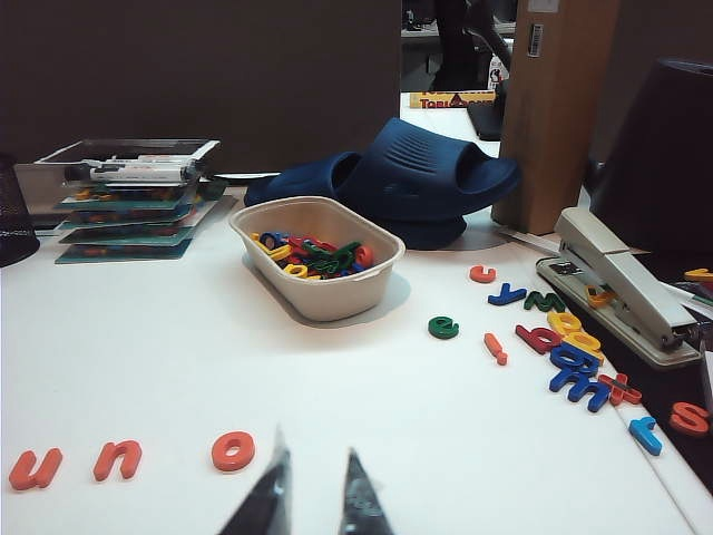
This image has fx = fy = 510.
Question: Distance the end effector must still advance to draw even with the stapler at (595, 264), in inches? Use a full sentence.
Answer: The along-axis distance from the fingertips to the stapler at (595, 264) works out to 11.6 inches.

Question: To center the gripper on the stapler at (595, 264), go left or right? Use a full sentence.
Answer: The lateral correction needed for the stapler at (595, 264) is to the right.

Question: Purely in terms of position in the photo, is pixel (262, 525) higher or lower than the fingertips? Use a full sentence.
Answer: In the photo, pixel (262, 525) appears lower than the fingertips.

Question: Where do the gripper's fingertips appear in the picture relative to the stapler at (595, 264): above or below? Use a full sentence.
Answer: In the picture, the gripper's fingertips are below the stapler at (595, 264).

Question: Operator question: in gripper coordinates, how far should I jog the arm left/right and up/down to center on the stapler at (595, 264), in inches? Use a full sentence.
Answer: The in-plane displacement from the gripper axis to the stapler at (595, 264) amounts to 7.5 inches to the right and 5.2 inches down.

